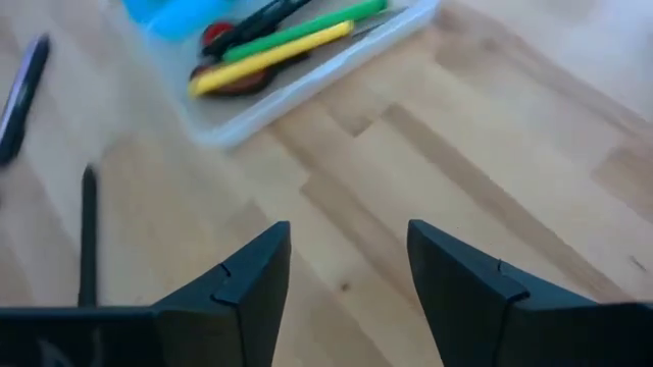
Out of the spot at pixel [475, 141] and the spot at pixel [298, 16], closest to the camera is the spot at pixel [475, 141].
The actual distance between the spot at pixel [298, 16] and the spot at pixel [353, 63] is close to 8.1 centimetres.
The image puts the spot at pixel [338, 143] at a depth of 25.1 centimetres.
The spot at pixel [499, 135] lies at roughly 23.3 centimetres from the camera.
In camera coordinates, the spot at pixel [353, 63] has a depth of 24.8 centimetres.
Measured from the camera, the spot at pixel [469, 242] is 21.5 centimetres away.
